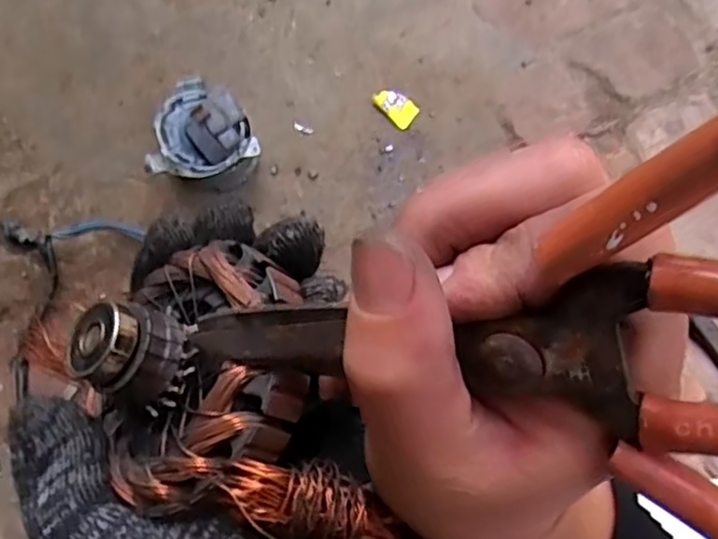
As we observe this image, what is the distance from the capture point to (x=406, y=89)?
2.839 feet

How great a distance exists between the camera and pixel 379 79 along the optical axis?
869 millimetres

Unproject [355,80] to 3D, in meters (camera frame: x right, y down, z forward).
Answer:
(-0.005, -0.232, 0.869)

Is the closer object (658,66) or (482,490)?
(482,490)

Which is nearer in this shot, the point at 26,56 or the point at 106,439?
the point at 106,439

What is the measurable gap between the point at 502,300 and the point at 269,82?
78.7 cm

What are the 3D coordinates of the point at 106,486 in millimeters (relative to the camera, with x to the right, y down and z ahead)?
(-69, 59, 193)

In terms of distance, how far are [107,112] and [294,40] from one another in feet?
0.81

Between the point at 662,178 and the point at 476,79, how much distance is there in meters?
0.80

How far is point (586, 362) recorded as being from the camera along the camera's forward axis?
131 millimetres

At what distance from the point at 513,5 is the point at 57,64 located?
57.8cm

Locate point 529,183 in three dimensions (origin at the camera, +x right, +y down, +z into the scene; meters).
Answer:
(0.033, -0.017, 0.138)

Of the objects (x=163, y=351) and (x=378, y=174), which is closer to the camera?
(x=163, y=351)

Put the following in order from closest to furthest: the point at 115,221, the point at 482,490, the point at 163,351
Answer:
the point at 482,490 < the point at 163,351 < the point at 115,221

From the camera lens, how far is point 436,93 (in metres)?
0.86

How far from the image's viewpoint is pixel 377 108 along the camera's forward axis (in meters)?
0.86

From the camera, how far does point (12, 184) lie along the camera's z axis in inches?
33.17

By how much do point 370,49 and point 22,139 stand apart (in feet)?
1.44

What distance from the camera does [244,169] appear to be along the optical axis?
2.671 feet

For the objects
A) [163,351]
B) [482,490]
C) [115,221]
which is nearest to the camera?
[482,490]

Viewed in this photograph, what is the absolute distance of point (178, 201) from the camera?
82.9cm

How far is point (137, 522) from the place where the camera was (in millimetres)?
192

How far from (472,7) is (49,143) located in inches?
21.70
